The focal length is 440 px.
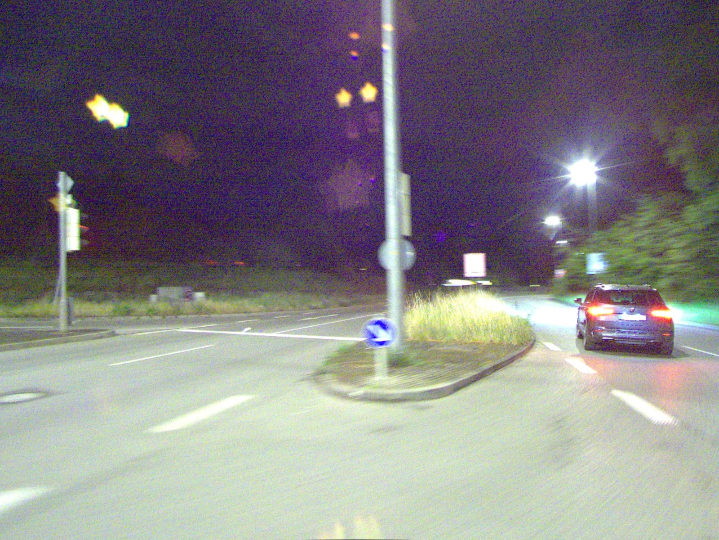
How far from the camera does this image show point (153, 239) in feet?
105

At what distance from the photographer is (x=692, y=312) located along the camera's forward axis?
18509mm

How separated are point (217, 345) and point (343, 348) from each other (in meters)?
3.19

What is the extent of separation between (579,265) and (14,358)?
137 ft

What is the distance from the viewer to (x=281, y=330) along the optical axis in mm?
13490

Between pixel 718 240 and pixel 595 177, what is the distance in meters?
34.7

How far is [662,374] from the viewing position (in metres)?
7.49

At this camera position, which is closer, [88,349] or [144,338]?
[88,349]

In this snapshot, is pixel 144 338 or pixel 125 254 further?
pixel 125 254

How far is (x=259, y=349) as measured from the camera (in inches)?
387

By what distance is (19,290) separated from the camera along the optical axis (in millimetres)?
23134

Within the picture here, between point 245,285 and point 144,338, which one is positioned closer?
point 144,338

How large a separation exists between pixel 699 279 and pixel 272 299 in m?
21.3

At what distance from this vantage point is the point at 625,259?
29.3 metres

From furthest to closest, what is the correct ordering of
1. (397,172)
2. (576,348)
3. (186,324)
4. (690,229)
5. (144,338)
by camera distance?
(690,229)
(186,324)
(144,338)
(576,348)
(397,172)

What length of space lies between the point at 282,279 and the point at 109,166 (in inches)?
2473

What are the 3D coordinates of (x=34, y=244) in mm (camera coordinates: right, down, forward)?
(-20718, -1556, 28274)

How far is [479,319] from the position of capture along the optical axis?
1184 centimetres

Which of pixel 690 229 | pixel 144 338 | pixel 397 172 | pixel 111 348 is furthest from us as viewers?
pixel 690 229

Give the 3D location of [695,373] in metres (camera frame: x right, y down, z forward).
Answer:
(5.70, 1.69, 7.47)

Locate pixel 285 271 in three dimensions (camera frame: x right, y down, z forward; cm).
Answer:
(-604, 10, 3614)

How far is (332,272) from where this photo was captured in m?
46.2

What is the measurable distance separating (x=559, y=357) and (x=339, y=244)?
137 feet
